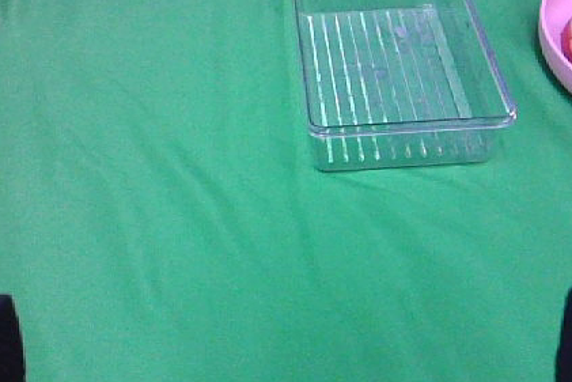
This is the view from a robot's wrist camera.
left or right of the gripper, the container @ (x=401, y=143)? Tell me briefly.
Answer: For alignment with the container @ (x=401, y=143), the direction of travel is right.
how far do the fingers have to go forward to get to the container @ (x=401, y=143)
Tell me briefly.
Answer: Measured along the approach axis, the fingertips are short of the container @ (x=401, y=143) by 33.2 cm.
